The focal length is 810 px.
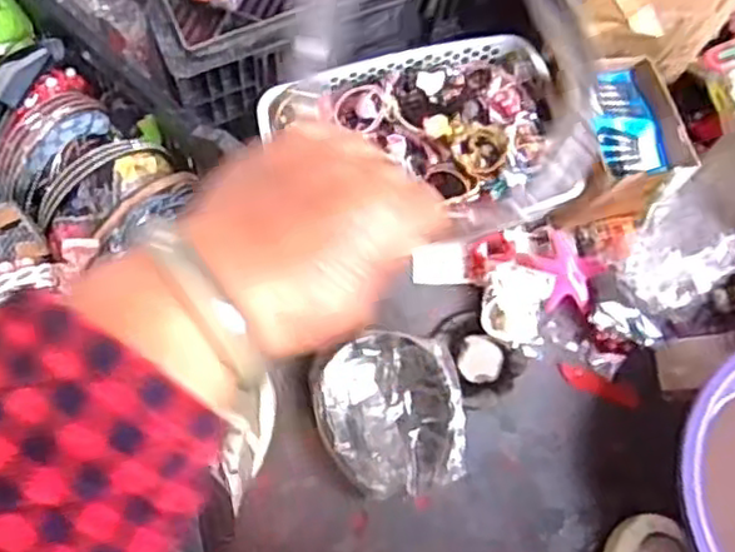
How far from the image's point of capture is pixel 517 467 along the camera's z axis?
81.5 centimetres

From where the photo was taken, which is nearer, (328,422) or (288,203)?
(288,203)

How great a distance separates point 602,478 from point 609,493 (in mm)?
14

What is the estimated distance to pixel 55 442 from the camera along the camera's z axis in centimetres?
24.2

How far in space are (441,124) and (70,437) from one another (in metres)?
0.62

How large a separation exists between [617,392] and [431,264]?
21.6 cm

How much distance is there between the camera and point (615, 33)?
0.76 meters

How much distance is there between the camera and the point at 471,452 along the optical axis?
810mm

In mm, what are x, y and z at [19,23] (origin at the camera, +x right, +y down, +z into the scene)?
(-330, -240, 720)

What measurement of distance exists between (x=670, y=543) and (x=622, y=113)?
39.8 centimetres

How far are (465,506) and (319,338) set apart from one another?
552 millimetres

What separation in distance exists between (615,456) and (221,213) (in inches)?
25.12

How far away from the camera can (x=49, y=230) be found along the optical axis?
0.69 m

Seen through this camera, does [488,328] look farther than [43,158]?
Yes

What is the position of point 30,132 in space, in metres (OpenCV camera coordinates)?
(-0.298, -0.128, 0.679)

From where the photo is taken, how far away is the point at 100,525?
25.0 centimetres

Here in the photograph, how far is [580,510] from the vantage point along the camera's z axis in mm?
806

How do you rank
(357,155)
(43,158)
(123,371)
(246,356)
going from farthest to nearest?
(43,158) > (357,155) > (246,356) > (123,371)

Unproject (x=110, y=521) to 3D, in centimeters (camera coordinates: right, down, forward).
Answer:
(-8.1, 7.7, 25.2)

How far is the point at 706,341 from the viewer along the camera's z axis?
2.730 feet

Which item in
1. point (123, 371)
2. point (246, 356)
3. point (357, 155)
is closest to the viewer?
point (123, 371)

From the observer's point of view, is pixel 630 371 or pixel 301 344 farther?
pixel 630 371

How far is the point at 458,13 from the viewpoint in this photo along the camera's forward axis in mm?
874
